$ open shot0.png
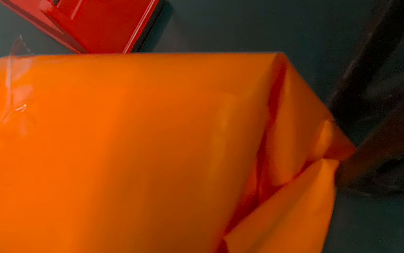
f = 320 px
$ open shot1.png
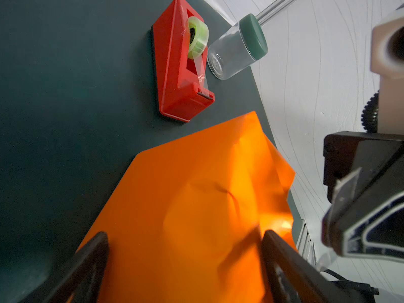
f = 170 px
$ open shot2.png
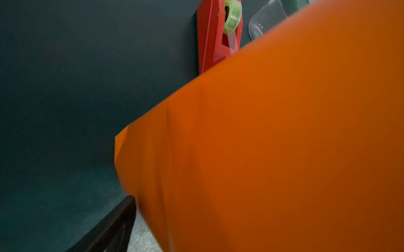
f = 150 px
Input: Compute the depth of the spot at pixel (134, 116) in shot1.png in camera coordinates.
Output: 204 millimeters
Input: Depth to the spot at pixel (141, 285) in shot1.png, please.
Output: 71 millimeters
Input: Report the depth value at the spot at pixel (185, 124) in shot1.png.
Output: 276 millimeters
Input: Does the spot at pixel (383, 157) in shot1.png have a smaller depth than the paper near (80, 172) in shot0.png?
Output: No
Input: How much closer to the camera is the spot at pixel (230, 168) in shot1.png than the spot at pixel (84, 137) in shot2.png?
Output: 76 millimeters
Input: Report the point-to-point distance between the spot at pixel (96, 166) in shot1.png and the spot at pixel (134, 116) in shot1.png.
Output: 74 millimeters
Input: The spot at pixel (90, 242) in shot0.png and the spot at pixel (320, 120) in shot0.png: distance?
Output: 85 millimeters
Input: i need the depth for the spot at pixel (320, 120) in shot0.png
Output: 120 millimeters
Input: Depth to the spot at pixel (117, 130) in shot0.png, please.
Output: 95 millimeters
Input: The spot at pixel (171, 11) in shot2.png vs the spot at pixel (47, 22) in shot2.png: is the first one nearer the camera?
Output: No
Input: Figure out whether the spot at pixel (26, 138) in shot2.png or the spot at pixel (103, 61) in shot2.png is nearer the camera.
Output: The spot at pixel (26, 138) in shot2.png
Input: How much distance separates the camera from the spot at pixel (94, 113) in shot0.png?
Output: 102 millimeters
